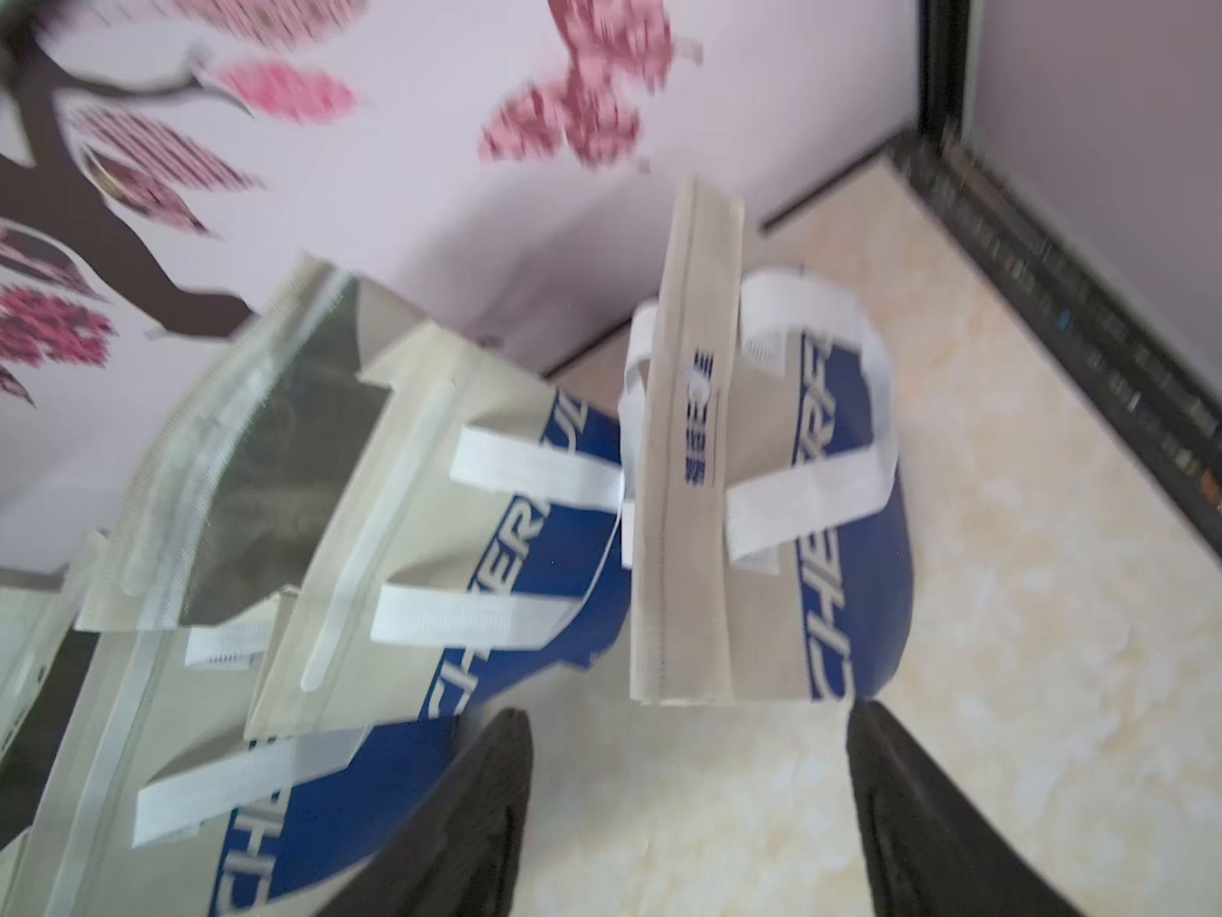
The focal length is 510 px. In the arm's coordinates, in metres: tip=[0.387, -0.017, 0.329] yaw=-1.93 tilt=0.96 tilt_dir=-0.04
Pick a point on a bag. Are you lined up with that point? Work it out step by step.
Bag: pixel (762, 501)
Going straight down, the gripper lands at: (875, 706)
Offset right in the image ≈ -0.012 m
Offset up in the image ≈ 0.074 m
Image right, in the arm's axes = (cos(yaw), sin(yaw)) = (cos(-1.93), sin(-1.93)) = (-0.352, -0.936)
Image up, in the arm's axes = (-sin(yaw), cos(yaw)) = (0.936, -0.352)
Move = offset right * image right + offset up * image up = -0.012 * (-0.352, -0.936) + 0.074 * (0.936, -0.352) = (0.073, -0.015) m
Target = tip + move = (0.387, -0.017) + (0.073, -0.015) = (0.460, -0.032) m
Length of the move = sqrt(0.073^2 + (-0.015)^2) = 0.075 m
Lined up (within 0.02 m)? 0.075 >= 0.02, so no
